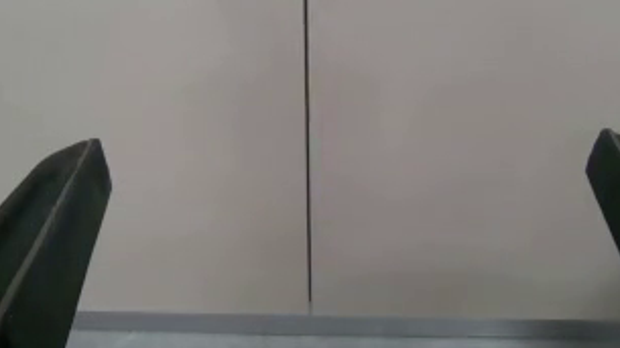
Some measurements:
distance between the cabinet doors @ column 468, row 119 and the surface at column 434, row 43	3.2 inches
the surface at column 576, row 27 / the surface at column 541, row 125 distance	3.7 inches
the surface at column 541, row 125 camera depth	22.7 inches
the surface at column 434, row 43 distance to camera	20.6 inches
